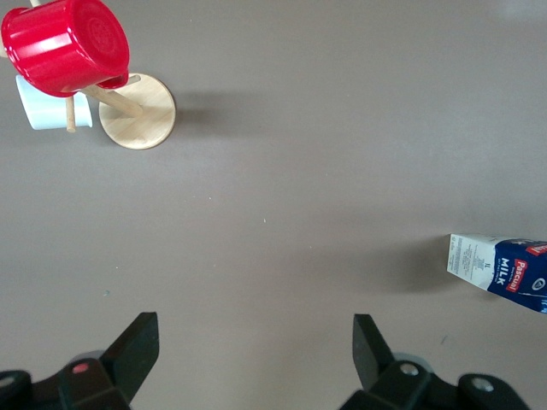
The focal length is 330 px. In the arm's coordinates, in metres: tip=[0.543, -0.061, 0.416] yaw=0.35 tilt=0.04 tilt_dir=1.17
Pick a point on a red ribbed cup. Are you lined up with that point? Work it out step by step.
Red ribbed cup: pixel (68, 43)
Going straight down, the gripper lands at: (263, 230)
Error right in the image ≈ -0.146 m
Error up in the image ≈ 0.192 m
Image right, in the arm's axes = (cos(yaw), sin(yaw)) = (cos(0.35), sin(0.35)) = (0.939, 0.343)
Image up, in the arm's axes = (-sin(yaw), cos(yaw)) = (-0.343, 0.939)
Move = error right * image right + error up * image up = -0.146 * (0.939, 0.343) + 0.192 * (-0.343, 0.939) = (-0.203, 0.130) m
Goal = tip + move = (0.543, -0.061) + (-0.203, 0.130) = (0.340, 0.069) m
Length of the move = sqrt((-0.203)^2 + 0.130^2) = 0.241 m
Lined up (within 0.02 m)? 0.241 >= 0.02, so no
